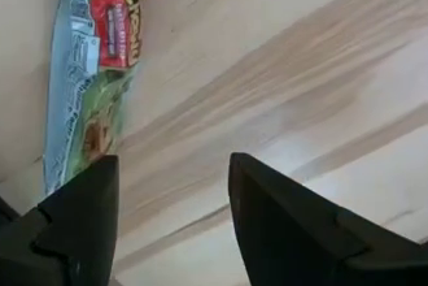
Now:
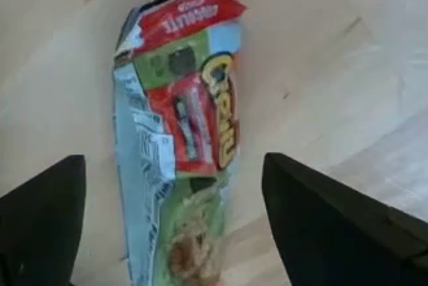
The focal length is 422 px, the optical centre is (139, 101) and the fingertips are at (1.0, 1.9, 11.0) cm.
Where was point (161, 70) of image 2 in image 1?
out of view
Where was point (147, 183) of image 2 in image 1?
[72, 83]
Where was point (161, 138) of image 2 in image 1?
[91, 40]
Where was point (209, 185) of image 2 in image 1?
[120, 77]
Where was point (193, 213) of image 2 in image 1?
[104, 106]
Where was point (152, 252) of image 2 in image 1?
[71, 133]
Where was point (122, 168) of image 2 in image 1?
[53, 72]
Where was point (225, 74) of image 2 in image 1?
[138, 0]
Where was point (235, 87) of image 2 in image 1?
[142, 14]
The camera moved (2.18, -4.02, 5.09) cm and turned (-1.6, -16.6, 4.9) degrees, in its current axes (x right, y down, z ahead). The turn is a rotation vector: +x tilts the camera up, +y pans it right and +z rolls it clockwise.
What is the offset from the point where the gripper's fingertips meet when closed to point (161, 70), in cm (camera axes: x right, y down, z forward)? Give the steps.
Same point in image 1: out of view, so can't triangulate
Depth by eye ≈ 10.5 cm
Right of the camera = (x − centre x) × depth ÷ focal length = (161 − 139) × 10.5 ÷ 422 = 0.5 cm
Down from the camera = (y − centre y) × depth ÷ focal length = (70 − 101) × 10.5 ÷ 422 = -0.8 cm
From the fingertips = (right, down, depth) − fingertips = (0.5, -0.8, 10.5) − (1.0, 1.9, 11.0) = (-0.5, -2.7, -0.5) cm
Is that point where the fingertips would close? no
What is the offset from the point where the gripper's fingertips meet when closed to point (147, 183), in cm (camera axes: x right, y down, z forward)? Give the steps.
Same point in image 1: (72, 83)
Lens distortion: small
With the camera's turn undone = (72, 83) rotated by (1.6, 16.6, -4.9) degrees = (193, 72)
Parallax in y = 72 − 183 = -111 px
Pixels from centre = 72 − 101 = -29 px
Depth = (focal length × move down − pixels from centre × move ahead) ÷ parallax = (422 × (-4.02) − (-29) × 5.09) ÷ (-111) = (-1696.44 − (-147.61)) ÷ (-111) = -1548.83 ÷ (-111) = 14.0 cm
Right of the camera = (x − centre x) × depth ÷ focal length = (147 − 139) × 14.0 ÷ 422 = 0.3 cm
Down from the camera = (y − centre y) × depth ÷ focal length = (183 − 101) × 14.0 ÷ 422 = 2.7 cm
From the fingertips = (right, down, depth) − fingertips = (0.3, 2.7, 14.0) − (1.0, 1.9, 11.0) = (-0.7, 0.8, 3.0) cm
Is that point where the fingertips would close? no
